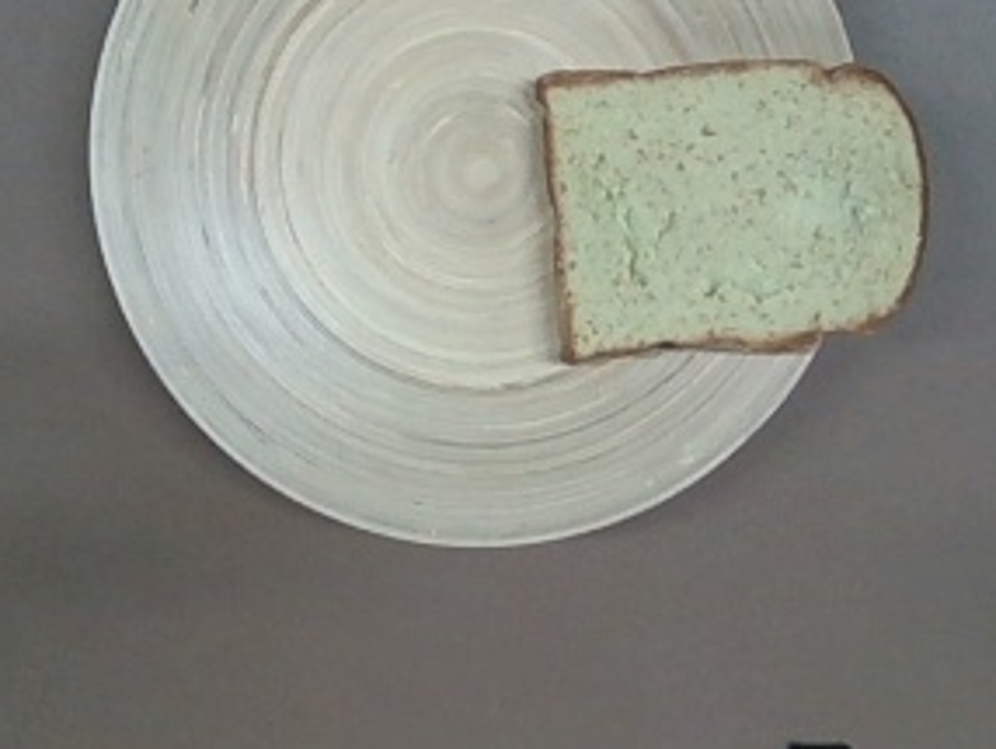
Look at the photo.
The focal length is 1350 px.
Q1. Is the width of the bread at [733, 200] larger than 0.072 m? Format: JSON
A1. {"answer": true}

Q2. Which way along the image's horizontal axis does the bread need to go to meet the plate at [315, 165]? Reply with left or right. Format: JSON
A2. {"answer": "left"}

